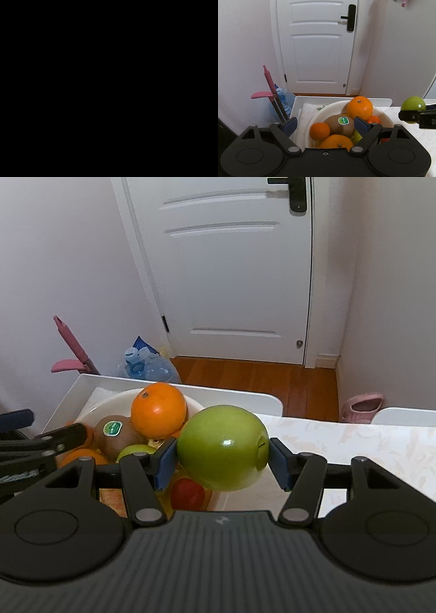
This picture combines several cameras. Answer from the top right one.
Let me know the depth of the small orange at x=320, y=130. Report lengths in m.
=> 0.175
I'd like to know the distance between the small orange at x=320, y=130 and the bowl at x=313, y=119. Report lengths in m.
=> 0.040
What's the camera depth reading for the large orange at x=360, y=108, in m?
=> 0.206
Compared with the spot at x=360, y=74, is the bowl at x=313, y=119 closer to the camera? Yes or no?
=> yes
